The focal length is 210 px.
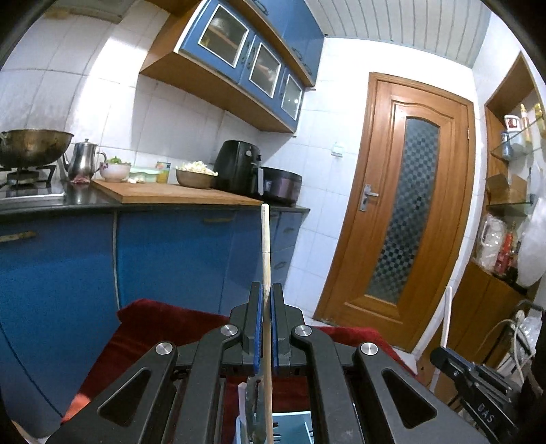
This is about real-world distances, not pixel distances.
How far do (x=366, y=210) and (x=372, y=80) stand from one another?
3.266ft

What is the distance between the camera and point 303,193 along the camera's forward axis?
147.0 centimetres

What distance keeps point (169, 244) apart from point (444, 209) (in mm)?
1510

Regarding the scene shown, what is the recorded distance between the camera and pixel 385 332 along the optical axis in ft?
4.080

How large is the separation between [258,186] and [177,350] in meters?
1.028

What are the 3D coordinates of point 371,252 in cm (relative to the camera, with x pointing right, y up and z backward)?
(68.5, -12.3, -128.5)

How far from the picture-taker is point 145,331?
0.297m

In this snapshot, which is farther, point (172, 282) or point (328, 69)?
point (328, 69)

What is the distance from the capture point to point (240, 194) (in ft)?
3.512

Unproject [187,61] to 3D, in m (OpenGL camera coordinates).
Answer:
(-0.310, 0.661, -0.565)

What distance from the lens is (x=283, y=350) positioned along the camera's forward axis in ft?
0.229

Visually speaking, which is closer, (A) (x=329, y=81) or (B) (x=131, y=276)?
(B) (x=131, y=276)

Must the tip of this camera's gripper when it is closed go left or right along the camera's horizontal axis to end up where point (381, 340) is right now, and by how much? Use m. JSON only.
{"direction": "right", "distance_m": 0.274}

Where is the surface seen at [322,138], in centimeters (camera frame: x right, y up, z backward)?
(38.8, 68.0, -136.0)

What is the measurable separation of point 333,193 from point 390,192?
0.395 metres

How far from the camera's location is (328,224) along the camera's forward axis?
140.9 cm

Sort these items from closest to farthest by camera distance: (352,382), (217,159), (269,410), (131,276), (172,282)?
1. (352,382)
2. (269,410)
3. (131,276)
4. (172,282)
5. (217,159)

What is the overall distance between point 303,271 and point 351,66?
5.459 feet

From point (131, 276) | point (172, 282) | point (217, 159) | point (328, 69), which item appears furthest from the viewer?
point (328, 69)

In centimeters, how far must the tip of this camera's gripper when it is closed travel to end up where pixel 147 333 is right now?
30.2

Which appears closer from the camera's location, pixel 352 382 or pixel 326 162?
pixel 352 382

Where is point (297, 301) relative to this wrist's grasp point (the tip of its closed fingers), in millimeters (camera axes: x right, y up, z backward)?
(227, -487, -1440)

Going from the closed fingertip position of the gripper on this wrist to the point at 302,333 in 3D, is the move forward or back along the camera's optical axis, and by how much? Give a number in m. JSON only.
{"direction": "back", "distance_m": 0.055}

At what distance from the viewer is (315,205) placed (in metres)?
1.438

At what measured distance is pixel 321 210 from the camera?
4.664ft

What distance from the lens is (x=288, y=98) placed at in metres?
1.206

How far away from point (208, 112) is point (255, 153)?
0.409 meters
